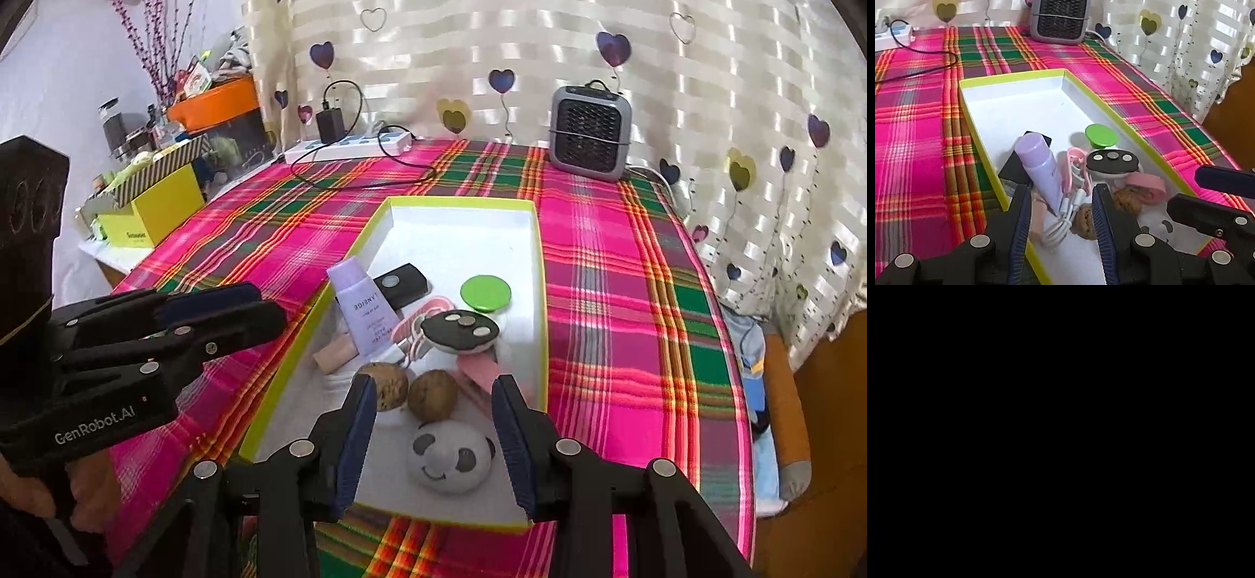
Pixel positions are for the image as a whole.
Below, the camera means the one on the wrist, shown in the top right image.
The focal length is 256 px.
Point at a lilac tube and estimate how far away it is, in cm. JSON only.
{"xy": [1041, 162], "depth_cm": 17.9}
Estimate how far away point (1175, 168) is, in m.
0.277
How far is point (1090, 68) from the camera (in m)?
0.453
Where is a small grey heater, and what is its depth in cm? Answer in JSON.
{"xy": [1061, 13], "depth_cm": 48.1}
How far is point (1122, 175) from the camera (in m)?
0.206
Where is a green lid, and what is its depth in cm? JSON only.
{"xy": [1101, 134], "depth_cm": 25.0}
